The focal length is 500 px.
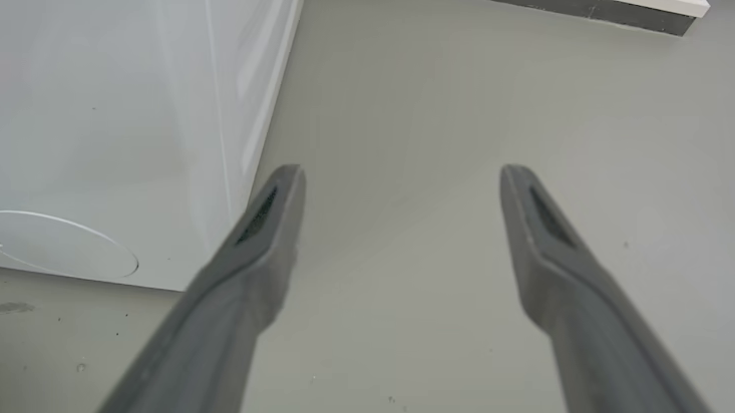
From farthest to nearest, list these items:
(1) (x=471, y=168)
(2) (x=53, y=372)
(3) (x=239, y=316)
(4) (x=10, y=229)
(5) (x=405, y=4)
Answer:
(5) (x=405, y=4) → (1) (x=471, y=168) → (2) (x=53, y=372) → (4) (x=10, y=229) → (3) (x=239, y=316)

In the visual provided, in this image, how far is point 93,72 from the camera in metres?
0.236

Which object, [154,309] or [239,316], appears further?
[154,309]

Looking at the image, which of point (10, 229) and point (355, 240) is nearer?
point (10, 229)

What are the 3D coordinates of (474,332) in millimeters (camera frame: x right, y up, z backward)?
(103, -119, -482)

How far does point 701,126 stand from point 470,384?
0.542m

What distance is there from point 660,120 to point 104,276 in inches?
28.24

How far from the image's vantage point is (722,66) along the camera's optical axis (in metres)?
0.788

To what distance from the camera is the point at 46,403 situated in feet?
1.332

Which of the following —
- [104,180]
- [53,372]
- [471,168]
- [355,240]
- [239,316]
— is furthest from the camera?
[471,168]

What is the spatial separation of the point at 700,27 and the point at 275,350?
92.4 cm

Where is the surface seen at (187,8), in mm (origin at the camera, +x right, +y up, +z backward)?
(-90, 99, -242)

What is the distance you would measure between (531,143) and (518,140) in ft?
0.059

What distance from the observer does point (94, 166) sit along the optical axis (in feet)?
0.984

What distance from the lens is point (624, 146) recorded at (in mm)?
649

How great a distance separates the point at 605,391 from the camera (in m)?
0.068

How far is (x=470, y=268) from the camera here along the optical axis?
20.44 inches

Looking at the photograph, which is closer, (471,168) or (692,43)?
(471,168)

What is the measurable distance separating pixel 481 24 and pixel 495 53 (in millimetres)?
75

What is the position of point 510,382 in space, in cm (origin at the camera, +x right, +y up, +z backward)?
(13.0, -15.7, -45.7)

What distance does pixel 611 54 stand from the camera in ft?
2.518

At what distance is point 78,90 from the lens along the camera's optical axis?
0.247 meters

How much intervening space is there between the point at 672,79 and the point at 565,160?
0.996ft
